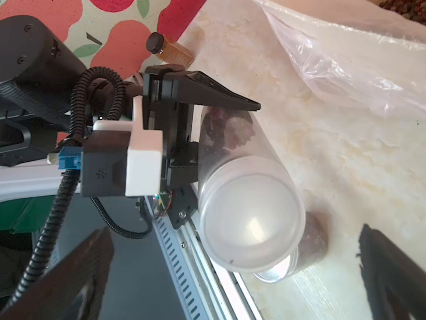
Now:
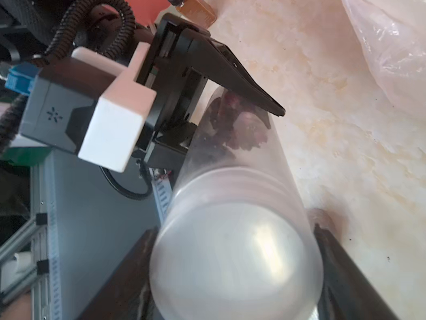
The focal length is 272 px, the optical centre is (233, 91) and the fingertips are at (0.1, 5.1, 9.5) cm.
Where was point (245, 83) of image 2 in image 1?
[223, 96]
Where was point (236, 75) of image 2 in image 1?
[215, 93]
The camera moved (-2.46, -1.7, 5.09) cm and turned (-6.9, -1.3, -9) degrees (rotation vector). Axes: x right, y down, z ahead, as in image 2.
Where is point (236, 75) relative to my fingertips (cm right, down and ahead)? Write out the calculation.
Same point in image 1: (215, 93)
Lens distortion: small
With the camera's turn undone = (215, 93) rotated by (6.9, 1.3, 9) degrees = (224, 58)
Shift in y = 58 - 75 = -17 px
Pixels from centre = 58 - 91 = -33 px
Depth = (focal length * move down - pixels from centre * move ahead) / shift = (272 * (-1.7) - (-33) * 5.09) / (-17) = (-462.4 - (-167.97)) / (-17) = -294.43 / (-17) = 17.3 cm
Right of the camera = (x - centre x) * depth / focal length = (236 - 233) * 17.3 / 272 = 0.2 cm
Down from the camera = (y - centre y) * depth / focal length = (75 - 91) * 17.3 / 272 = -1.0 cm
From the fingertips = (right, down, depth) - fingertips = (0.2, -1.0, 17.3) - (0.1, 5.1, 9.5) = (0.1, -6.1, 7.8) cm
Between the fingers? no
